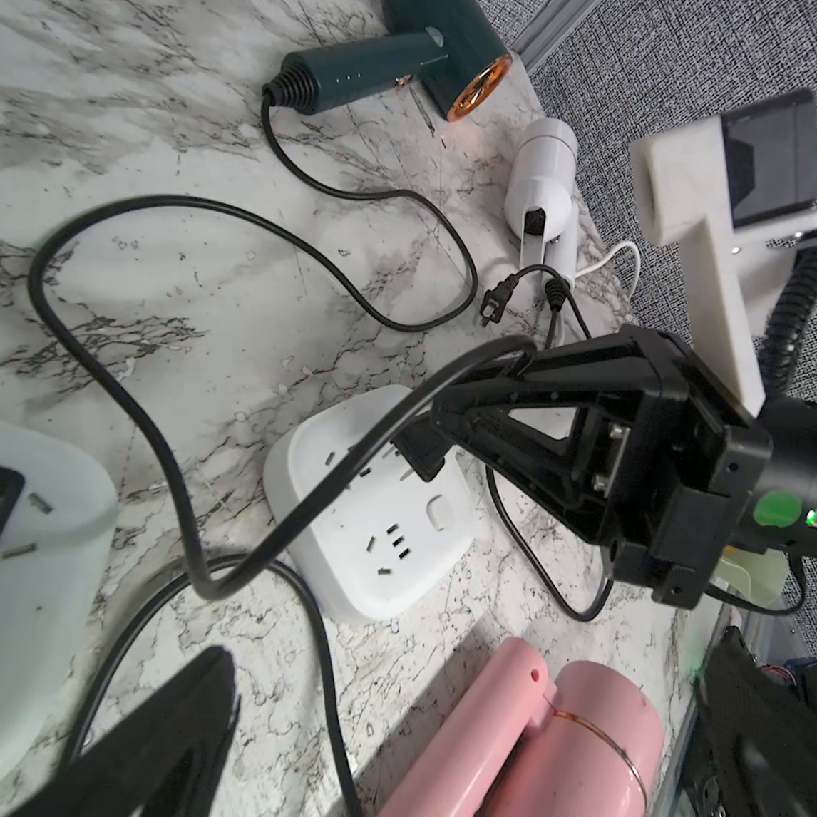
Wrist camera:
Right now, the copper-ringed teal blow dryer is 44cm from the gripper tips.
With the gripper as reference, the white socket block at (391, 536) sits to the left.
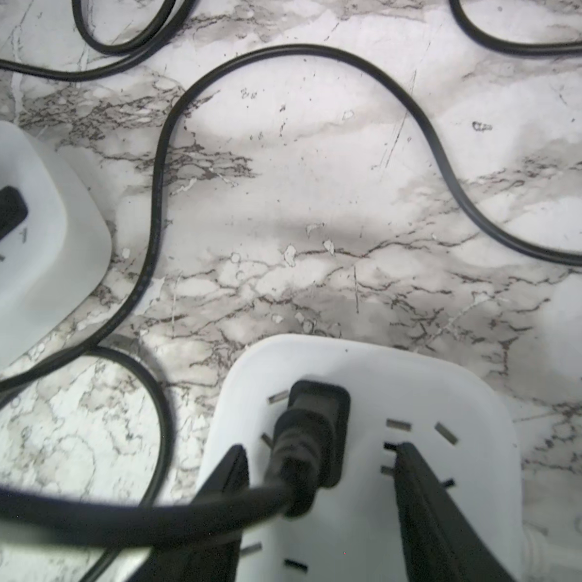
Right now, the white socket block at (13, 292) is 14cm from the gripper tips.
